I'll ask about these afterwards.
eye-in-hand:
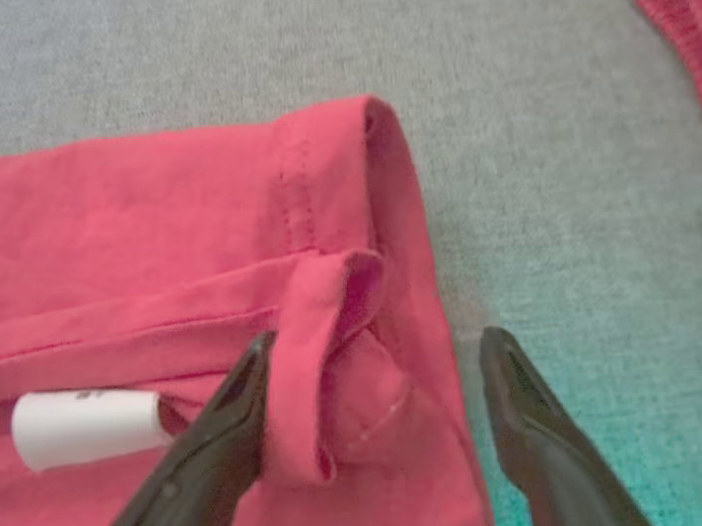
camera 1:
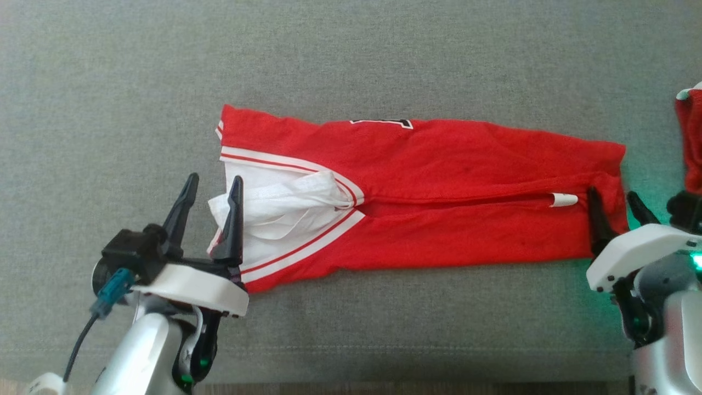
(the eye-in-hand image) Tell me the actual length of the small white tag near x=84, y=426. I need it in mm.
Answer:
28 millimetres
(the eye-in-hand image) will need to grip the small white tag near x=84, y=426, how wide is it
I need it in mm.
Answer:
14 millimetres
